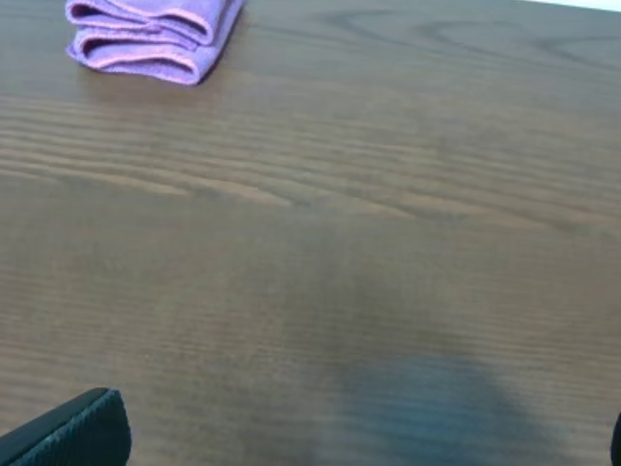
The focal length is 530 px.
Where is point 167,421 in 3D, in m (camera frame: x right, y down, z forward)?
(-0.060, 0.080, 0.232)

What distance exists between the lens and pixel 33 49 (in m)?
0.437

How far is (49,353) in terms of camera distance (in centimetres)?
25.4

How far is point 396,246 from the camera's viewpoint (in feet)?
0.993

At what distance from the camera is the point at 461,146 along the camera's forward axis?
37.0 cm

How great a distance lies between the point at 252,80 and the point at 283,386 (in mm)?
257

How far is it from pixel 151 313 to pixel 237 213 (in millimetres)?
78

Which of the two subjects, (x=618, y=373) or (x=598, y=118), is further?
(x=598, y=118)

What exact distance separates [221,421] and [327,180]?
16.4 centimetres

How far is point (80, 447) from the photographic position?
0.281 feet

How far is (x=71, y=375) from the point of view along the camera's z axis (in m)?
0.246

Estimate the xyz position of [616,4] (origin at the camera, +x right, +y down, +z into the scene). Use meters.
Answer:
(0.340, -0.255, 0.552)

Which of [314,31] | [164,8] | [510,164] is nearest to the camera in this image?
[510,164]

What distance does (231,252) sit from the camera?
29.8cm

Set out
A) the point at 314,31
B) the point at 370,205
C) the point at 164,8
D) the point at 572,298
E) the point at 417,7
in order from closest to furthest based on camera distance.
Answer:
the point at 572,298
the point at 370,205
the point at 164,8
the point at 314,31
the point at 417,7

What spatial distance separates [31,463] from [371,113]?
35.0 cm

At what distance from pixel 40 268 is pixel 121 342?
6.7 centimetres

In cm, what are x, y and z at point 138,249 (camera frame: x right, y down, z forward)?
(-9.2, 0.9, 29.7)

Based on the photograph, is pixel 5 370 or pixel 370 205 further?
pixel 370 205

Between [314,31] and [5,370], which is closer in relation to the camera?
[5,370]

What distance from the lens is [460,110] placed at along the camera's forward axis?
401mm

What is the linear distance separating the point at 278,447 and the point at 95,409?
149 millimetres

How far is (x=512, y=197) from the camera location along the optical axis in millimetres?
334
